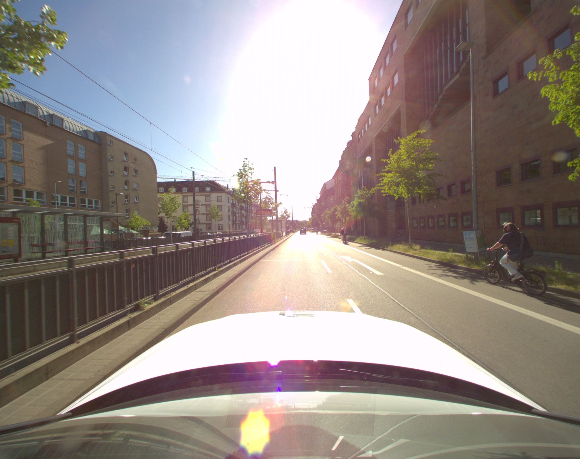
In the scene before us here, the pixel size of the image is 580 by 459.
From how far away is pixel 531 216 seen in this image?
31.3 feet

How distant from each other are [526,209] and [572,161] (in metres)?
4.78

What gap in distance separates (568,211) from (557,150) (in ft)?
7.56

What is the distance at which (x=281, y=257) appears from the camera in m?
11.8

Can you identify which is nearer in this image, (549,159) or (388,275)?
(388,275)

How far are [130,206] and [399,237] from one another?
48.2 meters

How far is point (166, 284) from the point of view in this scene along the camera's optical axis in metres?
4.17

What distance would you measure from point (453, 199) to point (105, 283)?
56.2ft

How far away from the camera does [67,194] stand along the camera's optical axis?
32.2 meters

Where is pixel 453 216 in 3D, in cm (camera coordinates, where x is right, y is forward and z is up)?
(1054, 1438, 75)

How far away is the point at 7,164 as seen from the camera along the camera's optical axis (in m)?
25.8

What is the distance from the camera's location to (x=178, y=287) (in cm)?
469

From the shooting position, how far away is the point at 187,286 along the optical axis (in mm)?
4808

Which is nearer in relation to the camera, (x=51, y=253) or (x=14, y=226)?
(x=14, y=226)

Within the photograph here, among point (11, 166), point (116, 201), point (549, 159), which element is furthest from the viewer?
point (11, 166)

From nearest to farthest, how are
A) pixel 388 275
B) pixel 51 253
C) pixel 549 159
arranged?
pixel 388 275
pixel 549 159
pixel 51 253

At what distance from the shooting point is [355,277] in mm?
6794

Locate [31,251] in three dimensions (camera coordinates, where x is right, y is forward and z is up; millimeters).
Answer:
(-14587, 12038, -1264)

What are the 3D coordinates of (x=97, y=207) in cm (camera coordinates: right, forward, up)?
(-3355, 3710, 355)

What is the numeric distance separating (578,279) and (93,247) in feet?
74.9

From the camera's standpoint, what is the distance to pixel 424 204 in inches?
685

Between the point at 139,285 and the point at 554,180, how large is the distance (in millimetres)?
13650

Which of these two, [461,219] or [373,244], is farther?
[373,244]
